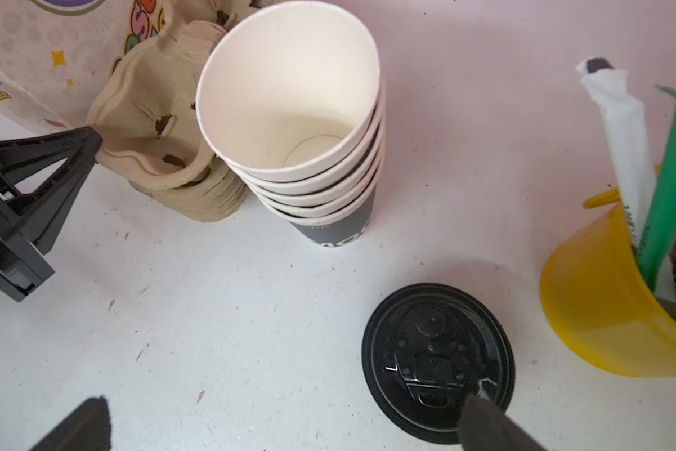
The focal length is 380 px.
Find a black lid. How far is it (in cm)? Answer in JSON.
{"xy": [435, 342], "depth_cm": 25.9}
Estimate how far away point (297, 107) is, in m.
0.25
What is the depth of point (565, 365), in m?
0.26
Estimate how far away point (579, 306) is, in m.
0.23
